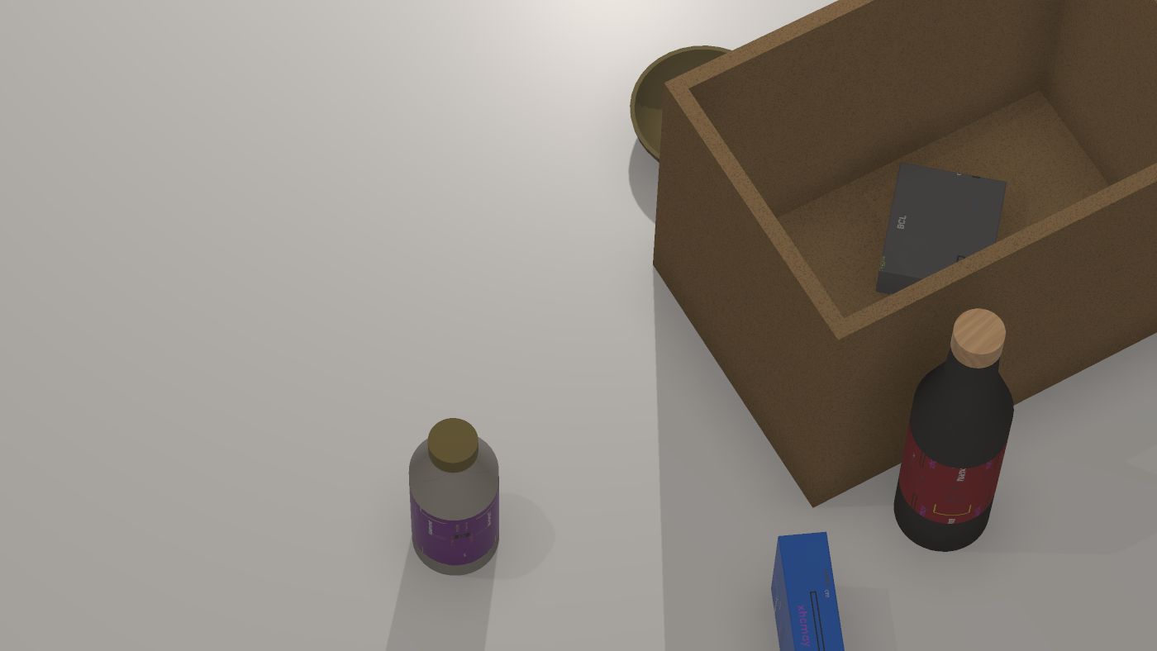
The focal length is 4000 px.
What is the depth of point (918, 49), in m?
2.503
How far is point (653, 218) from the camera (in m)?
2.596
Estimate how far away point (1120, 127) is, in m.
2.552
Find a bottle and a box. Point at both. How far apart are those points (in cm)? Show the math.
Bottle: at (454, 499), depth ≈ 238.7 cm
Box: at (936, 223), depth ≈ 256.0 cm
Offset across the image ≈ 34.7 cm
Depth offset = 256.0 − 238.7 = 17.3 cm
Straight-line distance = √(offset across the image² + depth offset²) = √(34.7² + 17.3²) = 38.8 cm
